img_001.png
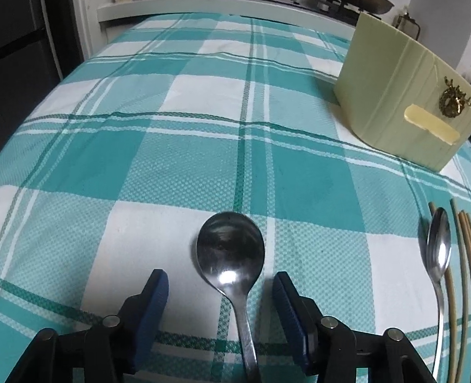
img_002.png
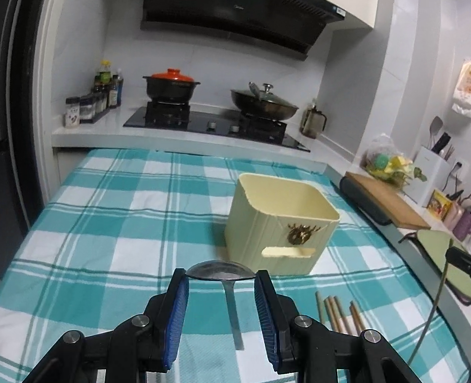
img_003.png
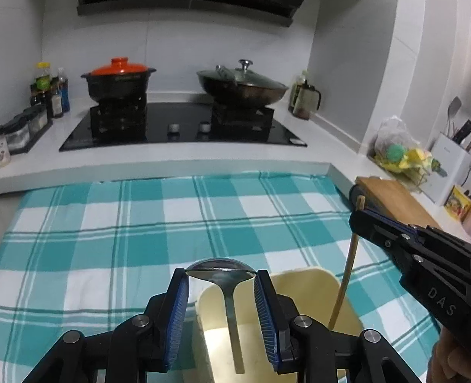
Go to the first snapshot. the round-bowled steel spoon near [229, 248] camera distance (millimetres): 119
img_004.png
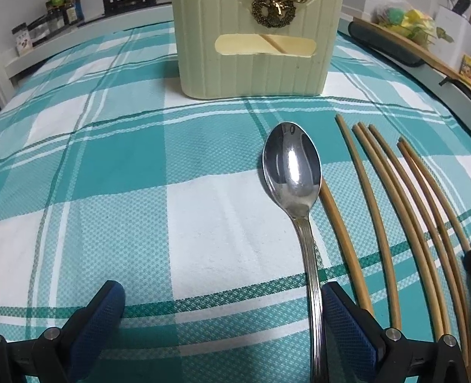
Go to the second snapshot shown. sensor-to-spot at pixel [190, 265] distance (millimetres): 357
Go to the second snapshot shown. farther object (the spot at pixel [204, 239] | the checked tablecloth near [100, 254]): spot at pixel [204, 239]
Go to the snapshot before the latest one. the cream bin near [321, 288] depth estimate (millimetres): 250
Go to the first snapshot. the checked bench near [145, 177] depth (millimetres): 154
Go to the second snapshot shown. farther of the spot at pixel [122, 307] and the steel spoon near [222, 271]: spot at pixel [122, 307]
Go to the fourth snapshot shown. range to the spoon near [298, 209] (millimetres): 135
